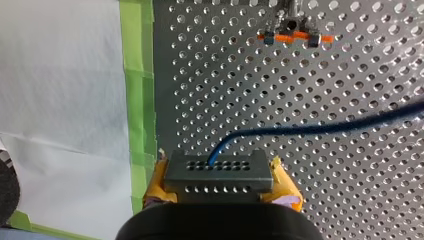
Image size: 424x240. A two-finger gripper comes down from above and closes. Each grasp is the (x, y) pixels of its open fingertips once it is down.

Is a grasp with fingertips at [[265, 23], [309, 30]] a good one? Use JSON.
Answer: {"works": false, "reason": "too_narrow"}

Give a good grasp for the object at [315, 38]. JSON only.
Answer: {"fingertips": [[289, 4], [289, 51]]}

